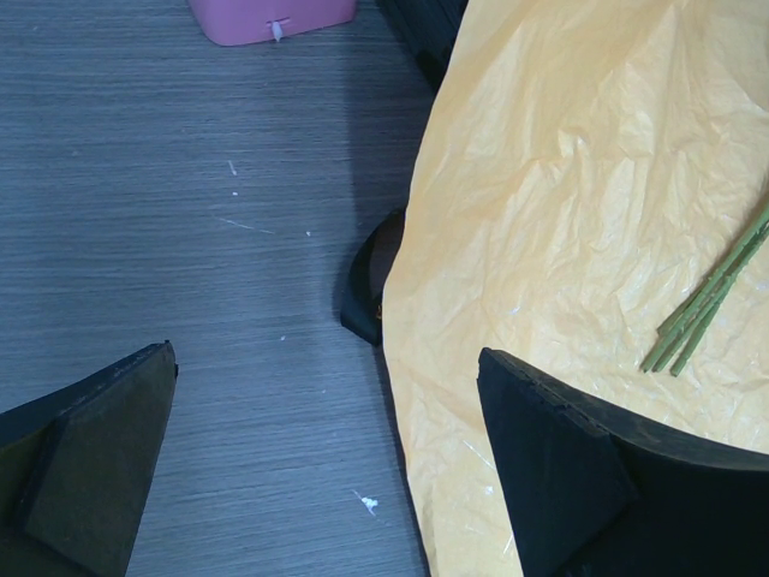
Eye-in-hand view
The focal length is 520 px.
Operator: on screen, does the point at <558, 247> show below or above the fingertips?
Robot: above
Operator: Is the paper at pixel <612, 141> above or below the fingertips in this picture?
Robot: above
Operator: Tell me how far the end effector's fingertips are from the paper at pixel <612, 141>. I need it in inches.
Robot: roughly 12.2 in
